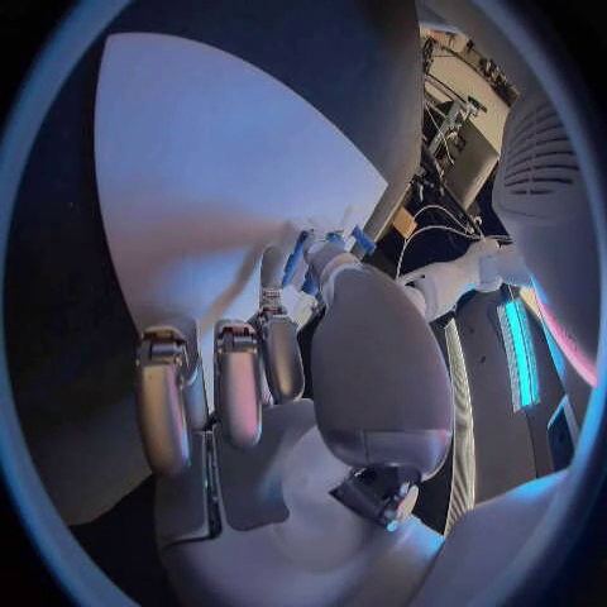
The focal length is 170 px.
How much farther off is the spot at pixel x=431, y=300 than the spot at pixel x=242, y=299?
Answer: 8 inches
Find the depth of the spot at pixel x=197, y=181.
Answer: 2 inches
is the spot at pixel x=213, y=197 further away than 4.3 inches from cam
Answer yes or no.
Answer: no
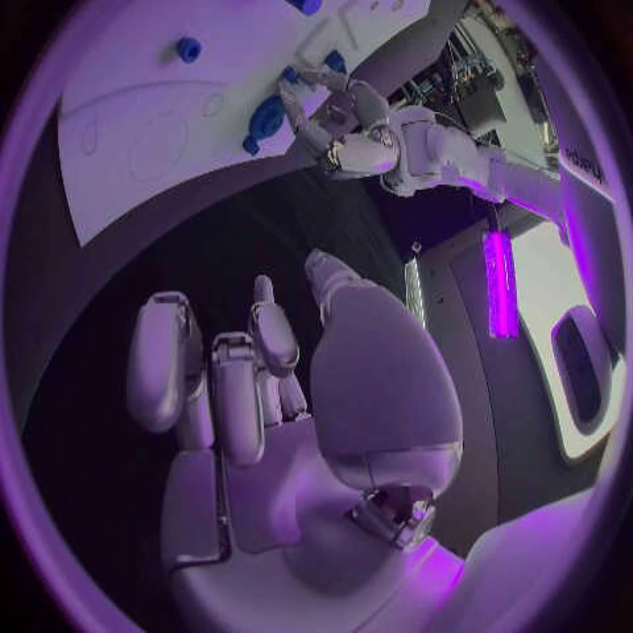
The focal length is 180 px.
Find the depth of the spot at pixel x=423, y=235.
Answer: 100 inches
is the spot at pixel x=166, y=230 further away than 4 inches from cam
Answer yes or no.
Answer: yes
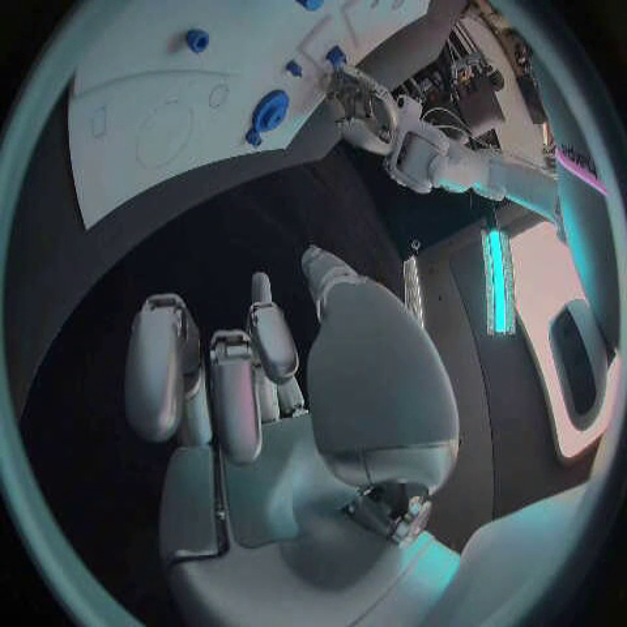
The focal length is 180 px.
Find the depth of the spot at pixel x=431, y=323.
Answer: 77 inches
is the spot at pixel x=438, y=284 further away than 40 inches from cam
Answer yes or no.
Answer: yes
